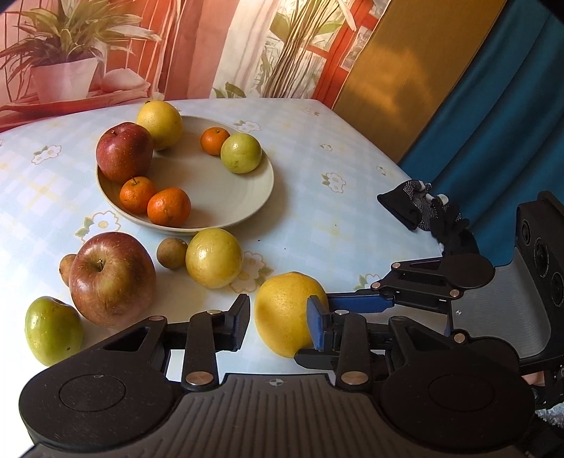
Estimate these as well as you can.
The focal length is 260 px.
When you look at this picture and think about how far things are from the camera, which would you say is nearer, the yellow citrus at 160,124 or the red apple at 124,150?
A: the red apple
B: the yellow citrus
A
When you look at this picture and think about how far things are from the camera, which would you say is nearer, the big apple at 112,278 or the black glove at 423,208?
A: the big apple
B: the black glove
A
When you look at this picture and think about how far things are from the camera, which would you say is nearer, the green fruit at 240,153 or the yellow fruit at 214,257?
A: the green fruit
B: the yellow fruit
B
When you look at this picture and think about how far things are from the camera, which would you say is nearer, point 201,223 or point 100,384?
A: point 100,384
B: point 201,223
A
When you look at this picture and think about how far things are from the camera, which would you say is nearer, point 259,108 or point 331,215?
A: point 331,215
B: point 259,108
A
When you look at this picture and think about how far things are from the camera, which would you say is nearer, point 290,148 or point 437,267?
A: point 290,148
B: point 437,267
B
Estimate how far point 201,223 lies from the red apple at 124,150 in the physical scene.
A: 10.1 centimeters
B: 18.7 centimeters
A
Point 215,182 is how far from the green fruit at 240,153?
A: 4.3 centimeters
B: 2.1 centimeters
A
